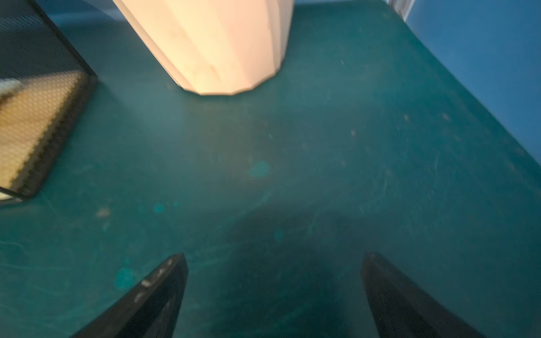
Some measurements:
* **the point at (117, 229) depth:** 14.5 cm
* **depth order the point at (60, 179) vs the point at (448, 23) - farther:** the point at (448, 23)
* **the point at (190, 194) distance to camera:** 15.9 cm
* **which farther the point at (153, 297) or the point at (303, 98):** the point at (303, 98)
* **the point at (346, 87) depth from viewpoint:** 22.7 cm
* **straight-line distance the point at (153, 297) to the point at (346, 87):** 24.4 cm
